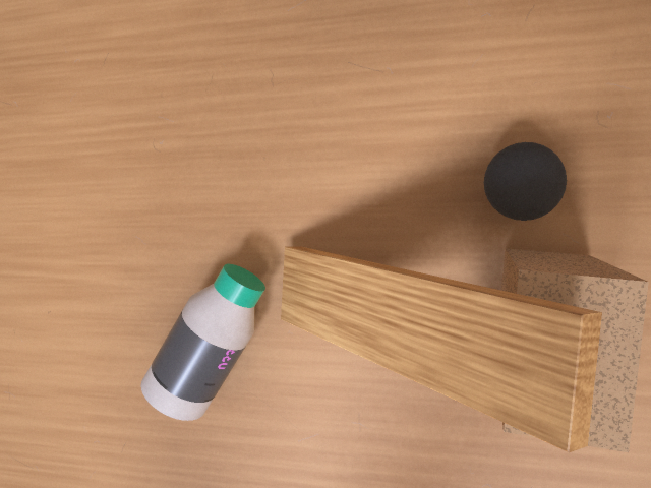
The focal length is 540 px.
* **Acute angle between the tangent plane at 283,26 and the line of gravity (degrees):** 90
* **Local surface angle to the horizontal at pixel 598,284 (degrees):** 0
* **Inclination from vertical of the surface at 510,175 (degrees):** 65
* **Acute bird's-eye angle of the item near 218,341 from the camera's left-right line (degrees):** 57
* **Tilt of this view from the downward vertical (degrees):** 16
